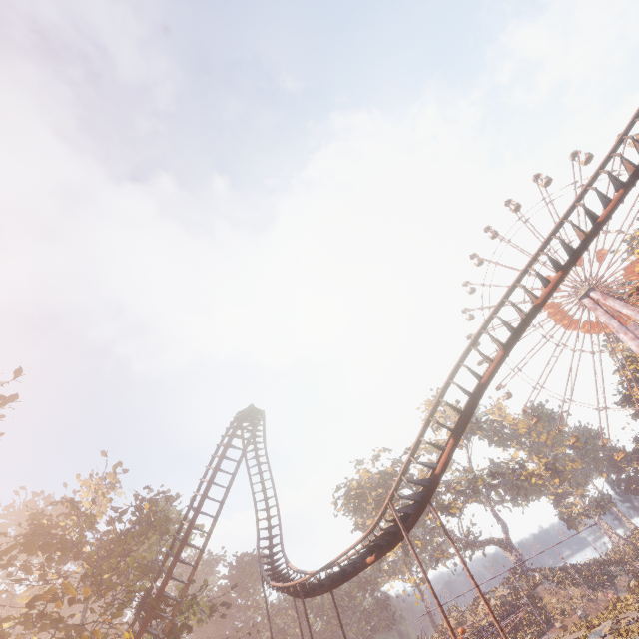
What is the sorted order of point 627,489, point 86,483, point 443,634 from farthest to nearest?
point 627,489 → point 443,634 → point 86,483

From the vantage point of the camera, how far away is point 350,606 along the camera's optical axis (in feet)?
231

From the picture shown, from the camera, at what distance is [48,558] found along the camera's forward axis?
750 inches

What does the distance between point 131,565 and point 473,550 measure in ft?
187

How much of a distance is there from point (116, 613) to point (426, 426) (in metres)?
20.6

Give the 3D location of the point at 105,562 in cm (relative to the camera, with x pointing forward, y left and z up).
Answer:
(1984, 1330, -1510)

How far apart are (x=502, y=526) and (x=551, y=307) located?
36581 mm

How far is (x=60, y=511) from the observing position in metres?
57.7

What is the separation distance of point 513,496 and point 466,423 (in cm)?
7094

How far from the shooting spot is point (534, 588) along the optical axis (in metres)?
42.5

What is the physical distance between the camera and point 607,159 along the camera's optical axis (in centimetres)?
1449

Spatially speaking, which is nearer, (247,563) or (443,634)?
(443,634)

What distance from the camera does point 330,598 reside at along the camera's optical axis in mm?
67000

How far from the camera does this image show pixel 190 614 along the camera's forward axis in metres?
22.1

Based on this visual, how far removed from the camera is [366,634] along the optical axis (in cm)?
6881

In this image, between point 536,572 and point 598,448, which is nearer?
point 536,572

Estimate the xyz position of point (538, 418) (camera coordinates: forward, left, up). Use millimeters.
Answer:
(52031, -35690, -16178)

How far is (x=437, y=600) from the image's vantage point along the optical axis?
12250 millimetres

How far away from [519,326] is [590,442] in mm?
72907

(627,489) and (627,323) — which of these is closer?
(627,323)

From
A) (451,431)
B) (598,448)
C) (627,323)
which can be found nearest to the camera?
(451,431)

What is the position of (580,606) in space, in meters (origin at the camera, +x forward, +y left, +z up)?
(34.97, -28.58, -31.42)

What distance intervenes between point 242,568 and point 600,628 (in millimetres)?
61552
